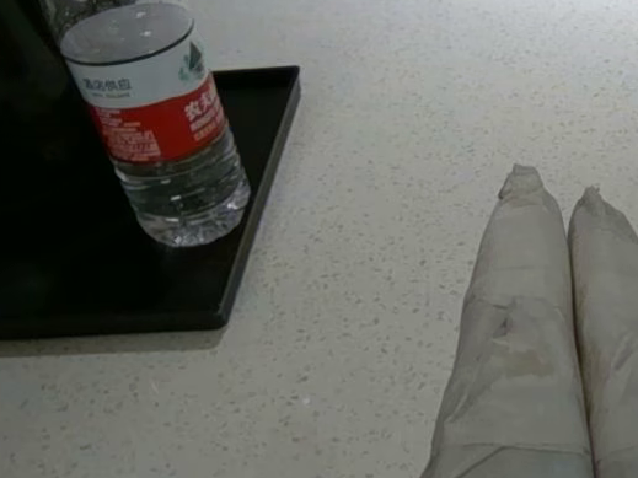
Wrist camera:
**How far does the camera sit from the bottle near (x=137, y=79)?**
The camera is 40.0cm from the bottle near (x=137, y=79).

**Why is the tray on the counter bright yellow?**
It isn't yellow; it's black.

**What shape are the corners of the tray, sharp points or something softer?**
Slightly rounded

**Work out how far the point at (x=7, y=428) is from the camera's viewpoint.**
It's roughly 38.9cm from the lens.

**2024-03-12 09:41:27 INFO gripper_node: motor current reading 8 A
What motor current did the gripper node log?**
8 A

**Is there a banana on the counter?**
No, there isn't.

